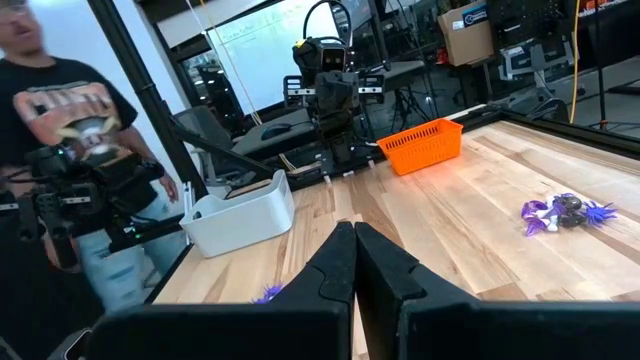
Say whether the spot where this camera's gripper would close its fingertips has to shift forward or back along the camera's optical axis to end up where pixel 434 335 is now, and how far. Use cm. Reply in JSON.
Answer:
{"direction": "back", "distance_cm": 6.4}

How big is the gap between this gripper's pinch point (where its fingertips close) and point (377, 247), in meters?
0.026

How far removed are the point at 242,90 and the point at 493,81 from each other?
2.649 m

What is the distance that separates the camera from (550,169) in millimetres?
467

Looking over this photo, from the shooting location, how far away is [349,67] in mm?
605

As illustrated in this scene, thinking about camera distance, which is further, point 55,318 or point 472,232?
point 55,318

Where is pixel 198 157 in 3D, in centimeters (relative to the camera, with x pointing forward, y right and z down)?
(83.8, -33.0, -5.8)

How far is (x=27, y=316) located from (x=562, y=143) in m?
2.563

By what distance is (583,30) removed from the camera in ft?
7.962

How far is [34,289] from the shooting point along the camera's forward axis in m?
1.866

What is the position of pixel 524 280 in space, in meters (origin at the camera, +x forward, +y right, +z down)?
(0.306, 0.189, 0.096)

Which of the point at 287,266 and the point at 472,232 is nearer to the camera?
the point at 472,232

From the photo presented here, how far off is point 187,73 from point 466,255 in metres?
3.735

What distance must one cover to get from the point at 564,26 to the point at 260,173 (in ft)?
7.557

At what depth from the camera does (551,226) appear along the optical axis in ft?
1.165

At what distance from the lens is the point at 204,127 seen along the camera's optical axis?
2.940 metres

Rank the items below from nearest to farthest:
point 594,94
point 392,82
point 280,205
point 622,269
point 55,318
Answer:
1. point 622,269
2. point 280,205
3. point 392,82
4. point 55,318
5. point 594,94

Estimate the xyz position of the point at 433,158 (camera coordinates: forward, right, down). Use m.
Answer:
(0.624, 0.207, -0.041)

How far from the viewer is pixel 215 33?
318.2 cm

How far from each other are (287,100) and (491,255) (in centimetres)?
39.2

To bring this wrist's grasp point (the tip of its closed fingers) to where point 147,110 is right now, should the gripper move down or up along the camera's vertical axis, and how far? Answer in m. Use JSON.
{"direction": "up", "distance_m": 0.170}

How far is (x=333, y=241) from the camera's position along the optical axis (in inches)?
3.42

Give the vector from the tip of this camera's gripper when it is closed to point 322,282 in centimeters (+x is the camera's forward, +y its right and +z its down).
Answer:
(-4.5, -1.1, 0.2)

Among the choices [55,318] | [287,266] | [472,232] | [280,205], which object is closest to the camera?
[472,232]

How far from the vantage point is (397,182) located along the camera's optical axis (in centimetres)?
61.5

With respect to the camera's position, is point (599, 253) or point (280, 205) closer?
point (599, 253)

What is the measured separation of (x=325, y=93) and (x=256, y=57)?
2.914 metres
